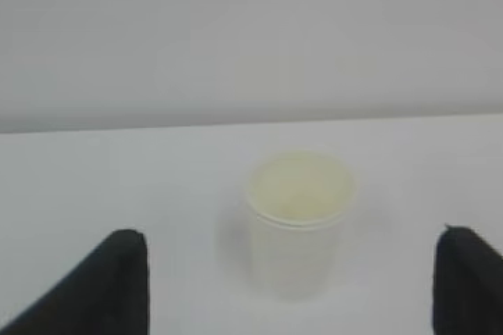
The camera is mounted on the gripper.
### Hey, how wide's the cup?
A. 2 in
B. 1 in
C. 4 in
A

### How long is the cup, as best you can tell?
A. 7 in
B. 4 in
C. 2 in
B

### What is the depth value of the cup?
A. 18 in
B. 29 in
A

